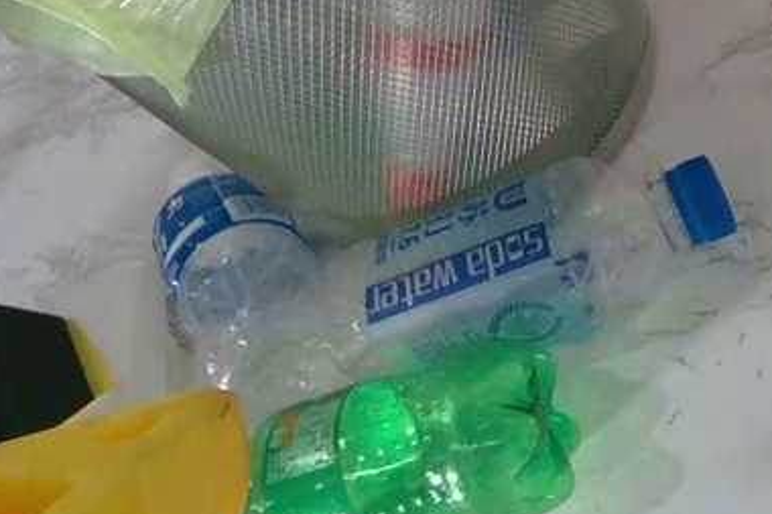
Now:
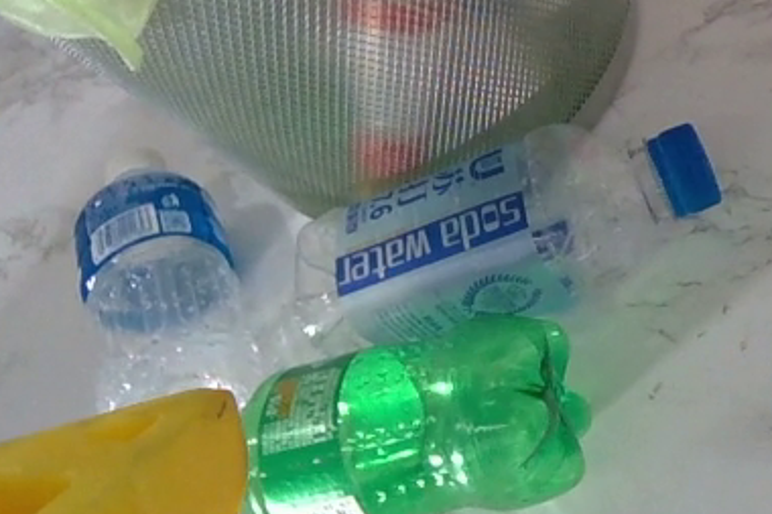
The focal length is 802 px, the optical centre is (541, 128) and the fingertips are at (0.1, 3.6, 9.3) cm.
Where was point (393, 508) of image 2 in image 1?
out of view
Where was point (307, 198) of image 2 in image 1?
[339, 229]
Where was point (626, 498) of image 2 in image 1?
out of view
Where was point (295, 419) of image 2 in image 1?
[298, 448]
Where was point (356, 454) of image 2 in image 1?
[357, 479]
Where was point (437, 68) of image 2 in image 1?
[464, 103]
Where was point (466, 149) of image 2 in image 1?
[490, 181]
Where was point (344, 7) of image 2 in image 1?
[377, 46]
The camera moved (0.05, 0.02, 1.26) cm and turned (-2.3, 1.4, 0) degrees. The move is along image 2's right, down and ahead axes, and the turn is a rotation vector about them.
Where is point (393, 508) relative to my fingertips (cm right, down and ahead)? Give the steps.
Match in image 1: out of view, so can't triangulate
Estimated depth ≈ 25.2 cm
Right of the camera = (x - centre x) * depth / focal length = (393 - 541) * 25.2 / 802 = -4.7 cm
Down from the camera = (y - centre y) * depth / focal length = (508 - 128) * 25.2 / 802 = 11.9 cm
Offset = (right, down, depth) - fingertips = (-4.7, 11.9, 25.2) - (0.1, 3.6, 9.3) = (-4.8, 8.3, 15.9) cm
Between the fingers? no
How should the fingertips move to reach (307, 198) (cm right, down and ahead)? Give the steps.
Match in image 1: (339, 229)
Lens distortion: small, but the parallax is too slight for a reliable depth
Estimated depth ≈ 33.0 cm
Right of the camera = (x - centre x) * depth / focal length = (307 - 541) * 33.0 / 802 = -9.6 cm
Down from the camera = (y - centre y) * depth / focal length = (198 - 128) * 33.0 / 802 = 2.9 cm
Offset = (right, down, depth) - fingertips = (-9.6, 2.9, 33.0) - (0.1, 3.6, 9.3) = (-9.7, -0.7, 23.7) cm
Between the fingers? no
